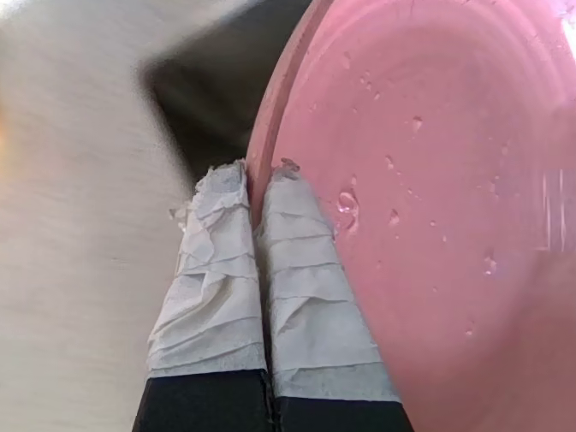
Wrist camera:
### What is the direct line distance between point (198, 81) and the wet plate near (466, 195) (inches)? Tell me briefly.
Close to 9.1 inches.

### Is the wet plate near (466, 195) nearer than 5 inches to the camera or not?
nope

### Checking: how far is point (402, 169) from my camera right now (inches)? Tell me briefly.
Depth: 7.6 inches.

### distance camera point (0, 259)
In inches, please. Tell me briefly.
About 13.5 inches from the camera.

